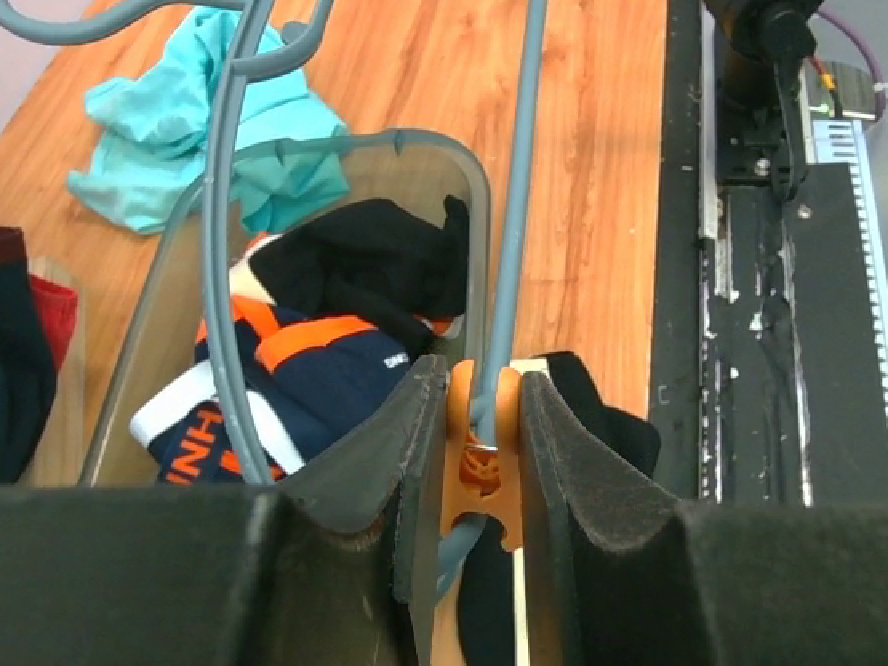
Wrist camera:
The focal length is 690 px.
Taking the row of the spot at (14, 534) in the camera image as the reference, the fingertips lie above it.
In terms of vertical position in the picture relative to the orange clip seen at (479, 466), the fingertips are further up.
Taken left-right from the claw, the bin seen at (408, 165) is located 6.9 centimetres to the left.
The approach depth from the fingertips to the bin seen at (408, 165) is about 34.6 centimetres.
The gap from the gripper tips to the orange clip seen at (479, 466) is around 2.0 centimetres.
